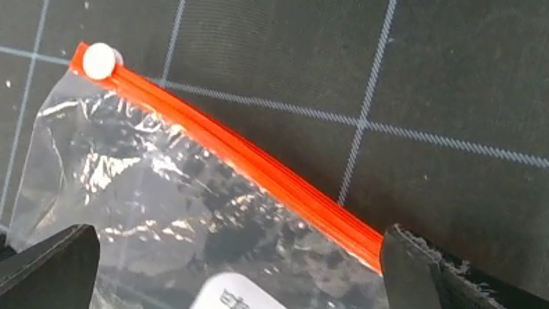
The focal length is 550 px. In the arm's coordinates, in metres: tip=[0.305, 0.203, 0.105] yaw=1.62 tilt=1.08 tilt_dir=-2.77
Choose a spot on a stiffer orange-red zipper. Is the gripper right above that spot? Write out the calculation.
Stiffer orange-red zipper: pixel (239, 153)
Where the gripper would land: (323, 241)
Gap right in the image ≈ -0.028 m
Gap up in the image ≈ 0.032 m
Image right, in the arm's axes = (cos(yaw), sin(yaw)) = (cos(1.62), sin(1.62)) = (-0.049, 0.999)
Image up, in the arm's axes = (-sin(yaw), cos(yaw)) = (-0.999, -0.049)
Move = gap right × image right + gap up × image up = -0.028 × (-0.049, 0.999) + 0.032 × (-0.999, -0.049) = (-0.031, -0.030) m
Goal = tip + move = (0.305, 0.203) + (-0.031, -0.030) = (0.274, 0.173) m
Distance to move = √((-0.031)² + (-0.030)²) = 0.043 m
Lined up (within 0.02 m)? 0.043 ≥ 0.02, so no
